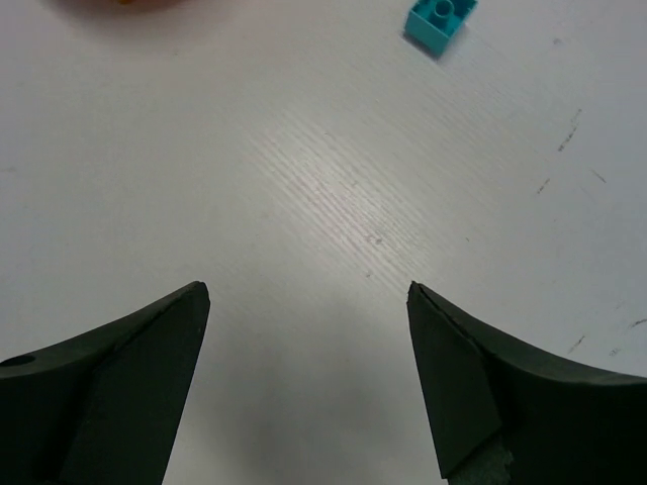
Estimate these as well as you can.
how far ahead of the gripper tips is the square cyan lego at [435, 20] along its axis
18.9 cm in the pointing direction.
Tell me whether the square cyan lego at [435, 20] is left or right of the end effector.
Confirmed: right.
